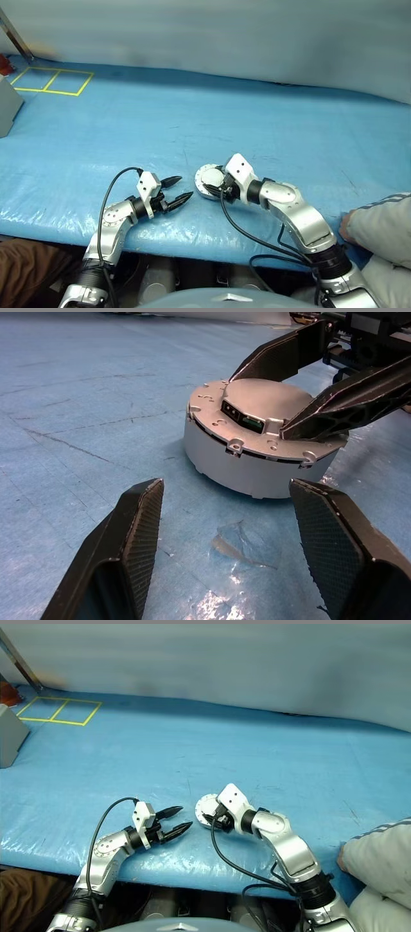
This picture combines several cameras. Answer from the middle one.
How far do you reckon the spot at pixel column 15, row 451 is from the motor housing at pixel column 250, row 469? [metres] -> ~0.129 metres
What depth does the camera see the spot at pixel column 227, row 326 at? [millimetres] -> ~675 millimetres
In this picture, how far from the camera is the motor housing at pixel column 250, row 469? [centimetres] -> ~12.4 centimetres
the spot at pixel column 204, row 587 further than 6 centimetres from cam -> Yes
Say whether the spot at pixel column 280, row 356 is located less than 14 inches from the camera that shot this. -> Yes
